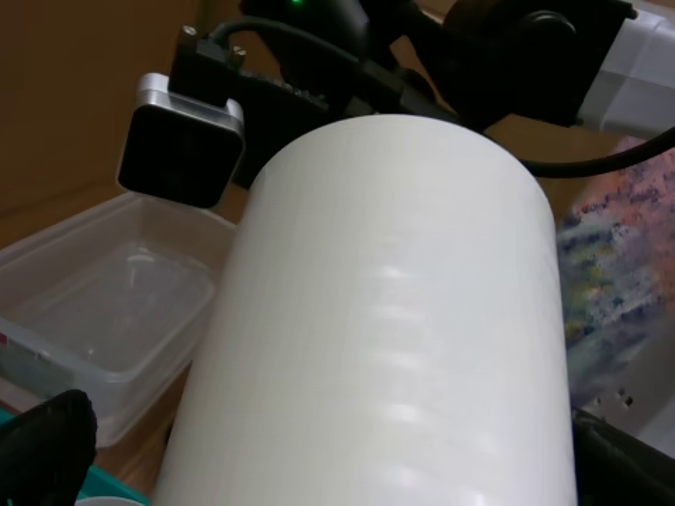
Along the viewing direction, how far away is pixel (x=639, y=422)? The camera is 365 millimeters from pixel (x=639, y=422).
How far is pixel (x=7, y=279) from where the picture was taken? Roughly 424 millimeters.
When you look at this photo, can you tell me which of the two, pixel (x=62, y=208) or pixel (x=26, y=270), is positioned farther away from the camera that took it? Pixel (x=62, y=208) is the more distant one.
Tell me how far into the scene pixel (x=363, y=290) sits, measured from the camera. It's roughly 78 millimeters from the lens.
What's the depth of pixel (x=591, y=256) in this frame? The camera is 918 millimeters from pixel (x=591, y=256).
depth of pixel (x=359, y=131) 103 millimeters or so.
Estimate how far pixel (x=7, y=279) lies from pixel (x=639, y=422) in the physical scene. Just about 568 millimeters.
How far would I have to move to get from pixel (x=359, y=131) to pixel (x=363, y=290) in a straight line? Approximately 42 millimeters.
